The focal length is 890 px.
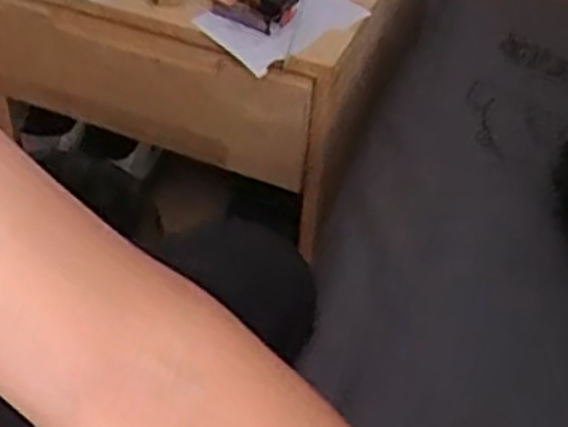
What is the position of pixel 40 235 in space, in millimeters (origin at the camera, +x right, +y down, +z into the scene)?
(-81, 7, 291)

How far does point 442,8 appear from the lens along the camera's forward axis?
96.9 centimetres

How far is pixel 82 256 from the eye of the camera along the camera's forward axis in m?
0.30

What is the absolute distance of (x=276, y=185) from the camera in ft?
3.19

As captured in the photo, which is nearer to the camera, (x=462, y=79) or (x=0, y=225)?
(x=0, y=225)

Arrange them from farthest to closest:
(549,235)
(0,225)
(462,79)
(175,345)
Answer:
1. (462,79)
2. (549,235)
3. (175,345)
4. (0,225)

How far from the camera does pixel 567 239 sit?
2.682ft

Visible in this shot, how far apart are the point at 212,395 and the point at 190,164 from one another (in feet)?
2.43

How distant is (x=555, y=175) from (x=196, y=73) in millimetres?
363

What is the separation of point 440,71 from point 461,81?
37 mm

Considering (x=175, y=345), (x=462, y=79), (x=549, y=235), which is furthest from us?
(x=462, y=79)

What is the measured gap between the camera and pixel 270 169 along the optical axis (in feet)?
3.14

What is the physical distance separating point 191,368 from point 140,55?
0.66 meters

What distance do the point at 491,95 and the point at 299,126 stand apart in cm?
19.1

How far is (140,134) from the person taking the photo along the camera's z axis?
3.323 feet

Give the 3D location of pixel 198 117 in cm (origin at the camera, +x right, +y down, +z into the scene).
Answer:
(-9.2, -10.3, 94.8)

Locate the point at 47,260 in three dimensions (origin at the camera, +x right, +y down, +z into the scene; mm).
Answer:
(-79, 16, 293)

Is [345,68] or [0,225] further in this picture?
[345,68]

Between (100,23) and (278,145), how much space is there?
24.1 cm

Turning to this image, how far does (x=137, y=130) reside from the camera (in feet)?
3.33

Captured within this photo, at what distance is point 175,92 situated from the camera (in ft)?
3.09

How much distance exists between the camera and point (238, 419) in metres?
0.34

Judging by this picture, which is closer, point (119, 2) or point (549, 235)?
point (549, 235)
